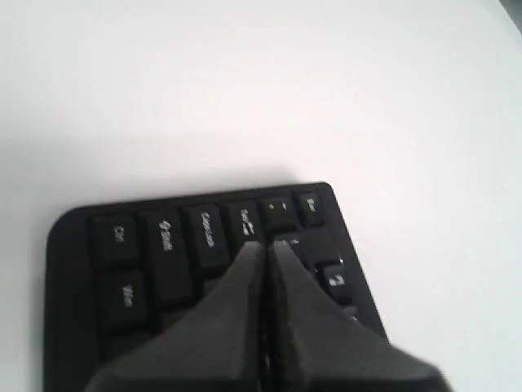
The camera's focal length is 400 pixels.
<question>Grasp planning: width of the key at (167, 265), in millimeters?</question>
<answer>roughly 16 millimeters</answer>
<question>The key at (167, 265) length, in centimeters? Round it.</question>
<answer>roughly 4 centimeters</answer>
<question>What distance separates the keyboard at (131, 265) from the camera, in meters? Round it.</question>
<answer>roughly 0.17 meters</answer>
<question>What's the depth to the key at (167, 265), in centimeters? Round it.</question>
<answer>roughly 17 centimeters</answer>
